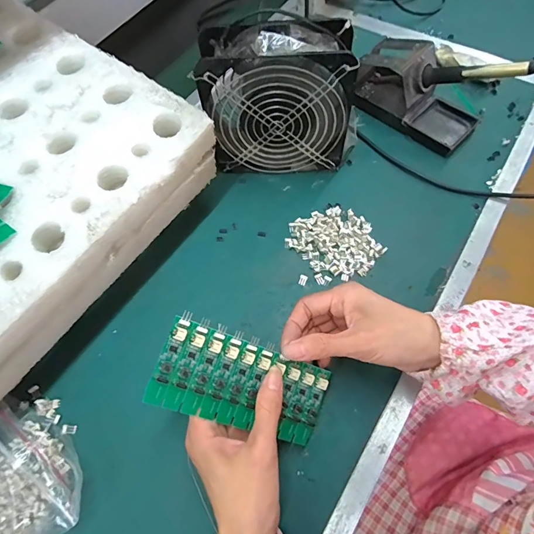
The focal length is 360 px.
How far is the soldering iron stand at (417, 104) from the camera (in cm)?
43.9
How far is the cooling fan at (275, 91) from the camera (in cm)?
38.2
